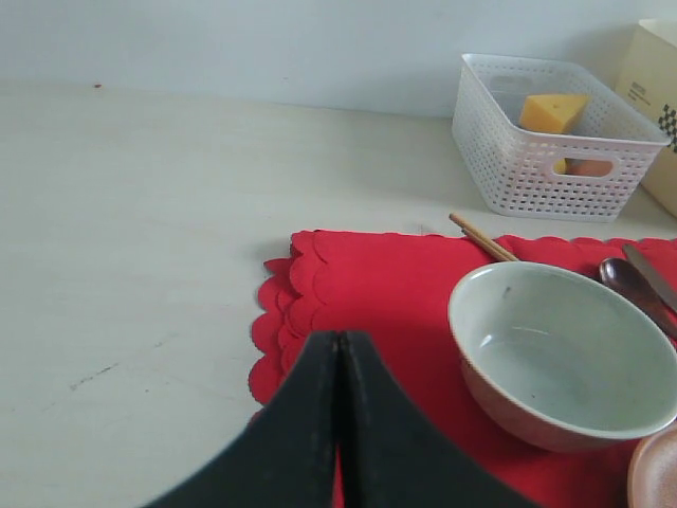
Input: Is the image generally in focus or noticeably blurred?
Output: Generally in focus.
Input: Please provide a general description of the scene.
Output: A pale surface holds a red cloth with scalloped edges, on which a light-coloured bowl, a spoon and other utensils are placed. Behind the cloth stands a white perforated basket containing a yellow wedge-shaped item and other objects. A dark gripper extends into the view from the bottom of the image.
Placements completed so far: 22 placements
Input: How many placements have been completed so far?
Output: 22 placements.
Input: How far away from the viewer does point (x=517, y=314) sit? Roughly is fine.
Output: 36 centimetres.
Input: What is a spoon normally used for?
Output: A spoon is normally used for eating, stirring or serving food.
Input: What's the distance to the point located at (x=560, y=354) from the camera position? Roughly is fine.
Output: 35 centimetres.
